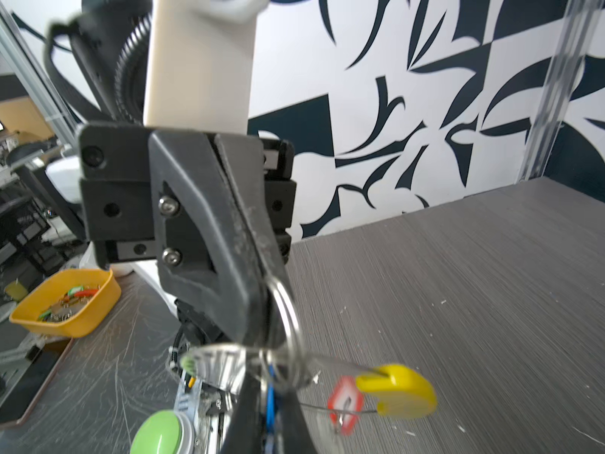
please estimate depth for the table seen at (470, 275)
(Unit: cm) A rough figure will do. 50
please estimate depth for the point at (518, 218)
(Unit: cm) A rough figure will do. 59
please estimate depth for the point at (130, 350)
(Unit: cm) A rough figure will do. 47
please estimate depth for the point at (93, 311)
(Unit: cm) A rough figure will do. 52
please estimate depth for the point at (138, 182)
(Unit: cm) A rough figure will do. 10
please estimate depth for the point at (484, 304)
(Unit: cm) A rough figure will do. 45
